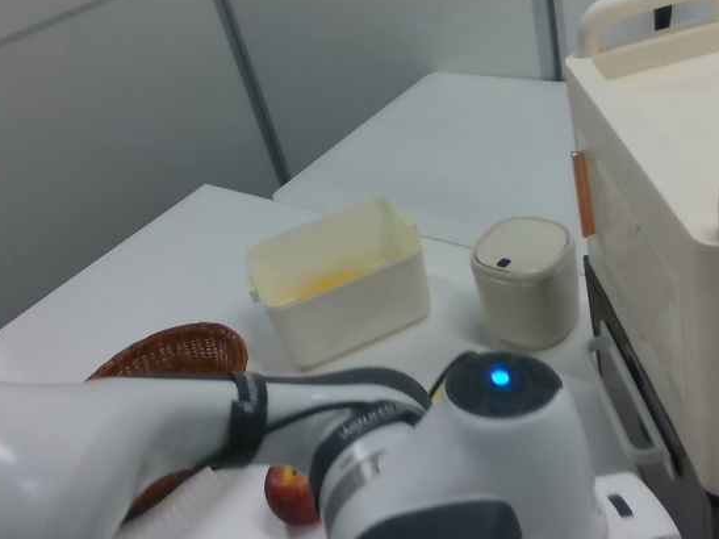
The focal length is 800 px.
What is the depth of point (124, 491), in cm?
43.1
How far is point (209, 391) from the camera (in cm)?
52.2
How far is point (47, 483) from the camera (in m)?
0.388
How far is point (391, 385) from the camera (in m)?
0.574
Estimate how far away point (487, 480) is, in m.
0.469
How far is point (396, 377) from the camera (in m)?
0.590
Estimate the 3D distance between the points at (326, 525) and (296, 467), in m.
0.073
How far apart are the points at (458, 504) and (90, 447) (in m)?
0.207
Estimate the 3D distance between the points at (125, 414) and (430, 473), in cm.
17.8
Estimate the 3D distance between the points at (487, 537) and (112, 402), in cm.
22.8
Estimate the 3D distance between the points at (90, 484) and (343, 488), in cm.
15.6
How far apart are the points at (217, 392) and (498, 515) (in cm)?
19.6
